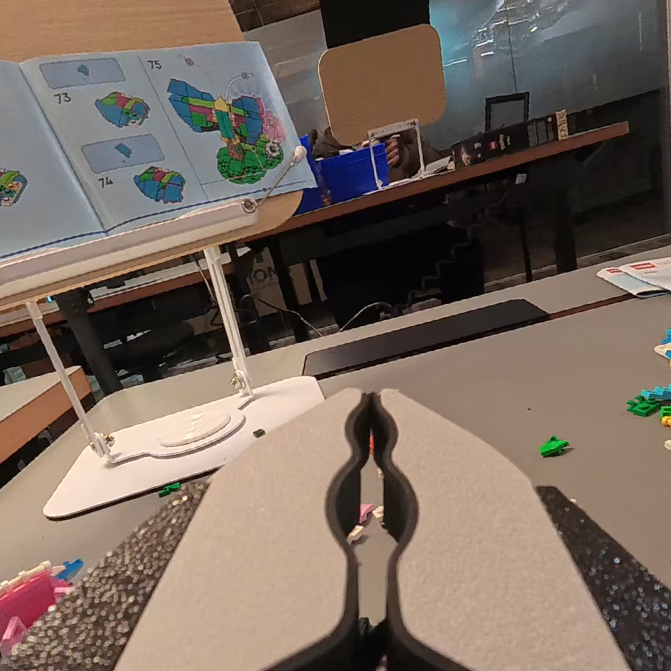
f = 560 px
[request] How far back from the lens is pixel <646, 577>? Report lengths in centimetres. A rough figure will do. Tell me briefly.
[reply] The camera sees pixel <646, 577> at a depth of 7 centimetres.
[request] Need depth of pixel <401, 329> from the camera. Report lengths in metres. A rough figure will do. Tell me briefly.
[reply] Pixel <401, 329> lies at roughly 0.65 metres from the camera.
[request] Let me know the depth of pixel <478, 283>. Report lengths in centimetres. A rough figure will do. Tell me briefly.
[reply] The depth of pixel <478, 283> is 188 centimetres.
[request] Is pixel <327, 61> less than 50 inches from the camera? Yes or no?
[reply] No.
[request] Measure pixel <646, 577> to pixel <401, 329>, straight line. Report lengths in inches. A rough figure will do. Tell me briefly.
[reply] Measured in 3D, the distance from pixel <646, 577> to pixel <401, 329> is 23 inches.
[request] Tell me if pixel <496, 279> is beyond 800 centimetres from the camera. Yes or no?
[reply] No.
